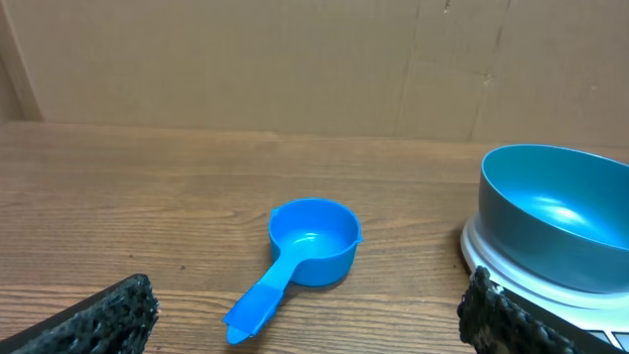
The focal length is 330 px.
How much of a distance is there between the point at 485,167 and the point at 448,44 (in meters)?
0.315

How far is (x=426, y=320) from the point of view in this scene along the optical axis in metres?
0.282

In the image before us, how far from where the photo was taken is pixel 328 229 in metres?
0.349

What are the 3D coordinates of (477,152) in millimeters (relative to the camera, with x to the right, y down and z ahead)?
(290, -43, 580)

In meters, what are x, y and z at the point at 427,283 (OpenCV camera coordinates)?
(0.111, 0.104, 0.318)

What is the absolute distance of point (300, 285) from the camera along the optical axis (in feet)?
1.012

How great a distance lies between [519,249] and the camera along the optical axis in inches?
10.71

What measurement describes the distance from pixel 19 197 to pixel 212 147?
25.7 cm

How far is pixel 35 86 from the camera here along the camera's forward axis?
0.586m

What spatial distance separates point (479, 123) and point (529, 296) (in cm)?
41.3

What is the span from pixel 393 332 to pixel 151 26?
57.3 centimetres

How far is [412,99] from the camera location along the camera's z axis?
1.953 feet

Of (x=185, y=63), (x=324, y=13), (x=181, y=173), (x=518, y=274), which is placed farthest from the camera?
(x=185, y=63)

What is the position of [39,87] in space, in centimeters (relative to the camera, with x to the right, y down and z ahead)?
(-49.7, -16.2, 58.7)

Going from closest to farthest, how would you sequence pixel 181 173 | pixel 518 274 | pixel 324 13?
1. pixel 518 274
2. pixel 181 173
3. pixel 324 13

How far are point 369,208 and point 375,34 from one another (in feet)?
0.997

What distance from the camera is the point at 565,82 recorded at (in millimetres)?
578

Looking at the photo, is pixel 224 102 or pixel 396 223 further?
pixel 224 102

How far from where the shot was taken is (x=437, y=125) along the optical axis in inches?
24.35

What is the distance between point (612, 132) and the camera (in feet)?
2.045

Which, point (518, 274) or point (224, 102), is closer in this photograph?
point (518, 274)

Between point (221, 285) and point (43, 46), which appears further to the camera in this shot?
point (43, 46)

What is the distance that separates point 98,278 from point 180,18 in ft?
1.385
